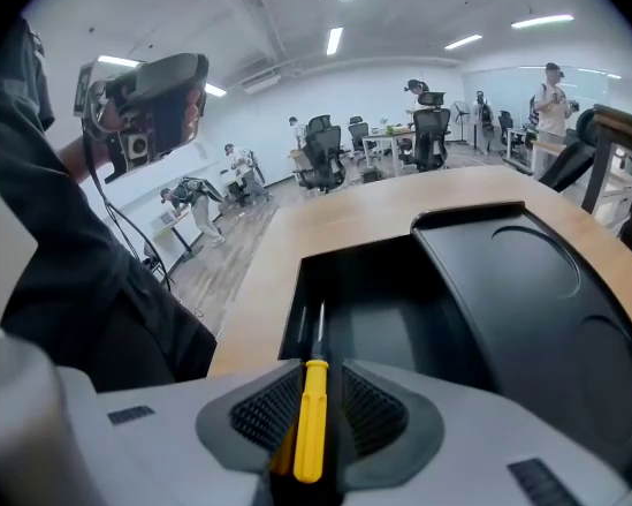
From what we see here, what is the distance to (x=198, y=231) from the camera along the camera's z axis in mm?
3588

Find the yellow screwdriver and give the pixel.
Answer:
[310,427]

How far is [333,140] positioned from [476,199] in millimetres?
2037

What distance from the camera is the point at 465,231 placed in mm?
130

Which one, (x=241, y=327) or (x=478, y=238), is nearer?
(x=478, y=238)

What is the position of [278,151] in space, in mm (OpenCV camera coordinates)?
(-1087, -2934, 4710)

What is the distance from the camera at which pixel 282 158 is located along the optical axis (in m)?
4.820

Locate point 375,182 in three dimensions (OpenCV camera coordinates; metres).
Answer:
(0.178, -0.214, 0.500)

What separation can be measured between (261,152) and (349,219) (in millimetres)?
5443

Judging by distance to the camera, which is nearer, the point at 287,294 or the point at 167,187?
the point at 287,294

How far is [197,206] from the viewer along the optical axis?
7.917 ft

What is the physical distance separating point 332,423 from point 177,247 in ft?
13.131

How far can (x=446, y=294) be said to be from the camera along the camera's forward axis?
0.345 ft

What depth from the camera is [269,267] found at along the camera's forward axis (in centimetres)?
30.7

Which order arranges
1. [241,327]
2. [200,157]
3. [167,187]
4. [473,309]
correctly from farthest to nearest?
[200,157] → [167,187] → [241,327] → [473,309]

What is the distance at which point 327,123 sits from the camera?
1.771 metres

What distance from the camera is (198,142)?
4.031 metres

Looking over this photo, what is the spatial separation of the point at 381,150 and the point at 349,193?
16.159 ft
